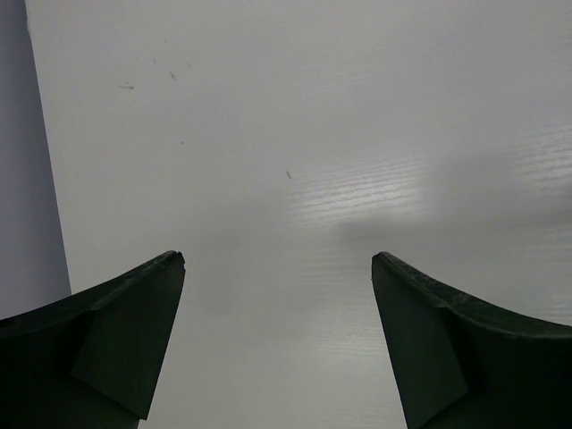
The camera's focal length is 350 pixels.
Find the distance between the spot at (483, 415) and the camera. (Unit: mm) 70 millimeters
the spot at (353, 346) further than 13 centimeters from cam yes
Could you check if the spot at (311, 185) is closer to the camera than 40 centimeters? yes
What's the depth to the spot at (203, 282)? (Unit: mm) 318 millimeters
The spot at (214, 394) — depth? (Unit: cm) 32.3 centimeters
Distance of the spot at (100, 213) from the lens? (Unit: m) 0.363 meters
